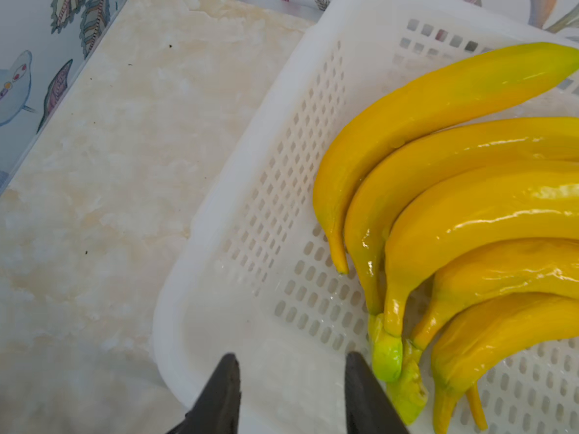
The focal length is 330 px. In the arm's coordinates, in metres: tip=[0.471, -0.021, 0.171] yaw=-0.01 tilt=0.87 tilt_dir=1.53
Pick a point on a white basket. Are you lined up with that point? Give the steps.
White basket: at (290, 71)
Where the gripper would land if it went straight down: (288, 348)
Gap right in the picture: about 0.001 m
Gap up in the picture: about 0.145 m
Picture right, in the arm's axes = (cos(yaw), sin(yaw)) = (cos(-0.01), sin(-0.01)) = (1.000, -0.010)
Picture up, in the arm's axes = (-sin(yaw), cos(yaw)) = (0.010, 1.000)
Move = gap right * picture right + gap up * picture up = 0.001 * (1.000, -0.010) + 0.145 * (0.010, 1.000) = (0.002, 0.145) m
New position = tip + move = (0.471, -0.021) + (0.002, 0.145) = (0.473, 0.124) m
Distance to move = sqrt(0.002^2 + 0.145^2) = 0.145 m
Lined up (within 0.02 m)? 0.145 >= 0.02, so no
